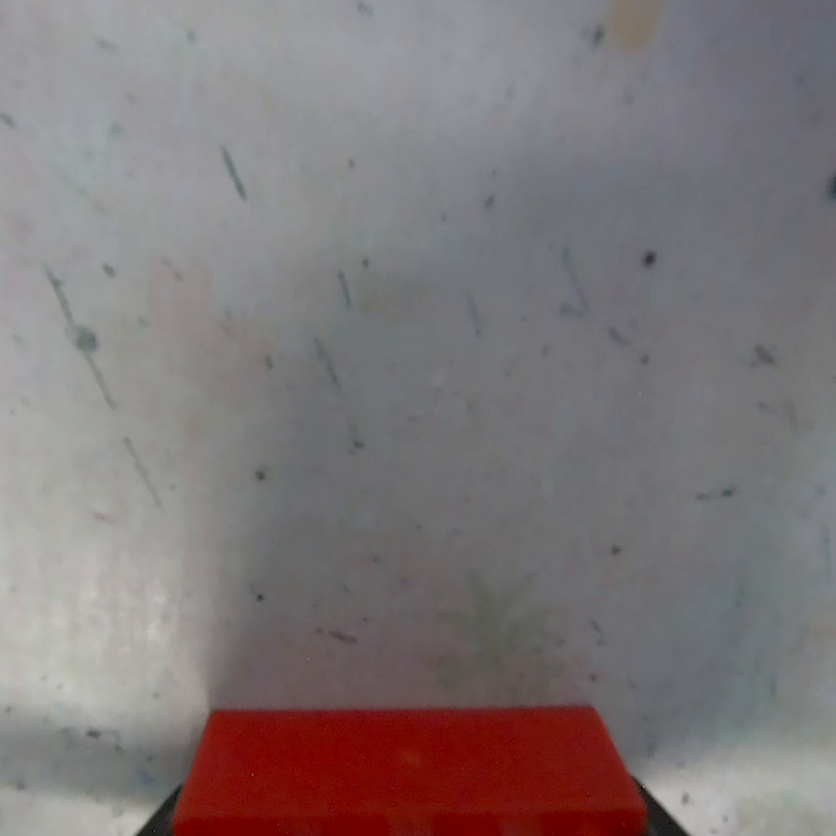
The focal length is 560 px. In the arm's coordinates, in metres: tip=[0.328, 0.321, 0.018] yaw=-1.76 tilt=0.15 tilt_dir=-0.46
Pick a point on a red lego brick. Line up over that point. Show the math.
Red lego brick: at (408, 778)
Where the gripper would land: (395, 802)
Error right in the image ≈ 0.002 m
Error up in the image ≈ 0.018 m
Image right, in the arm's axes = (cos(yaw), sin(yaw)) = (cos(-1.76), sin(-1.76)) = (-0.188, -0.982)
Image up, in the arm's axes = (-sin(yaw), cos(yaw)) = (0.982, -0.188)
Move = error right * image right + error up * image up = 0.002 * (-0.188, -0.982) + 0.018 * (0.982, -0.188) = (0.017, -0.005) m
Target = tip + move = (0.328, 0.321) + (0.017, -0.005) = (0.345, 0.316) m
Length of the move = sqrt(0.017^2 + (-0.005)^2) = 0.018 m
Lined up before the move (within 0.02 m)? 0.018 < 0.02, so yes
